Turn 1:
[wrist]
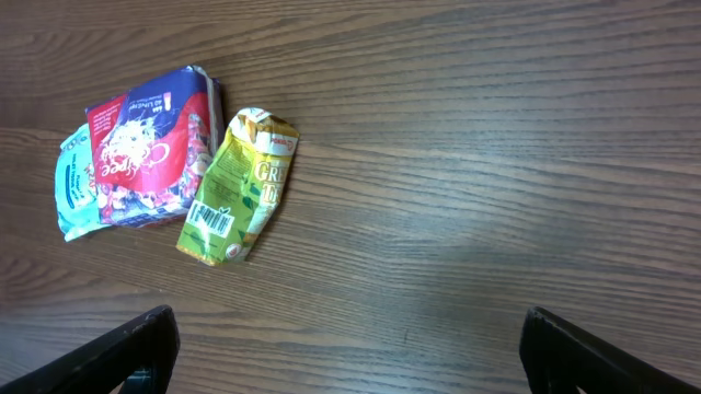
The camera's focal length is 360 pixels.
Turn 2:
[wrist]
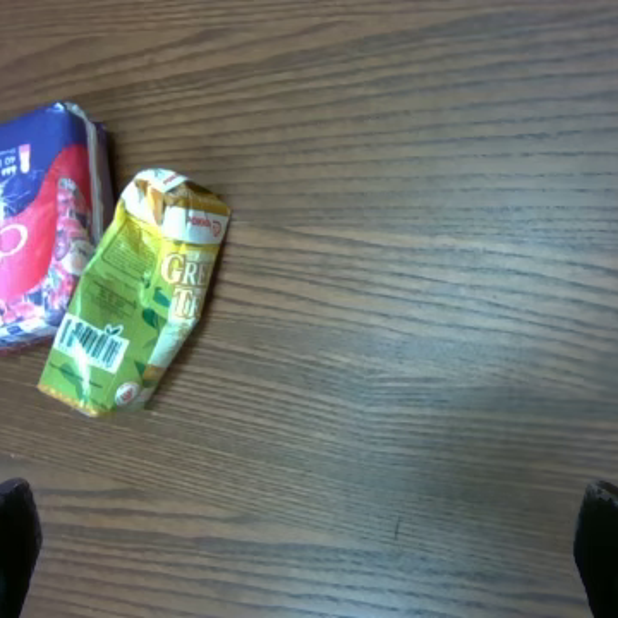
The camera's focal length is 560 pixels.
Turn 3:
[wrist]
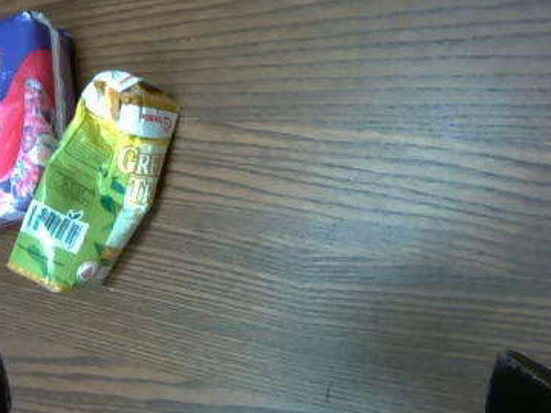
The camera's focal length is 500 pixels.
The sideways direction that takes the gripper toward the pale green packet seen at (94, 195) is left.
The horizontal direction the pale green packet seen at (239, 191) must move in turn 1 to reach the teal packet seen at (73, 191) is left.
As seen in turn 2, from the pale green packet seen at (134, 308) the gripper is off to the right.
